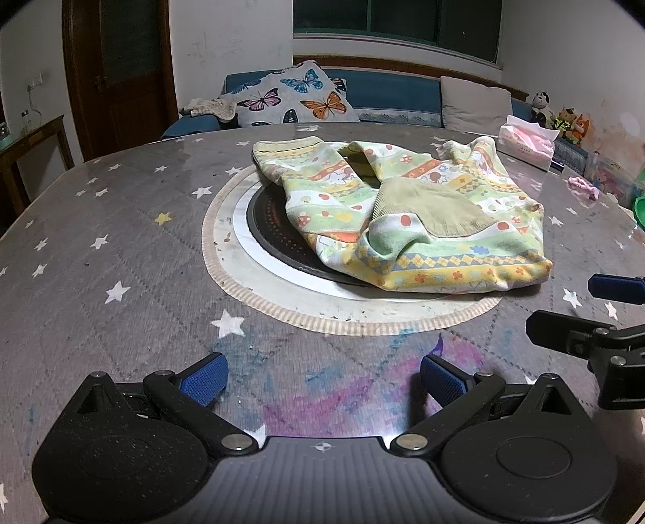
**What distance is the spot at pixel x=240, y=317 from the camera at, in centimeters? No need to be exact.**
About 19 cm.

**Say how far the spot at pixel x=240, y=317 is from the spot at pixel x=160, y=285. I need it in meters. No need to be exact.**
Close to 0.08 m.

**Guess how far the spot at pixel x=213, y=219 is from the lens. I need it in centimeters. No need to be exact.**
It's 27 cm away.

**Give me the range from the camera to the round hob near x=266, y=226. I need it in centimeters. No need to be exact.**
27 cm or so.

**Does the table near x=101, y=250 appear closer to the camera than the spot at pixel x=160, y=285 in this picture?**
No.

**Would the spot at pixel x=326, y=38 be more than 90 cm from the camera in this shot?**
Yes.

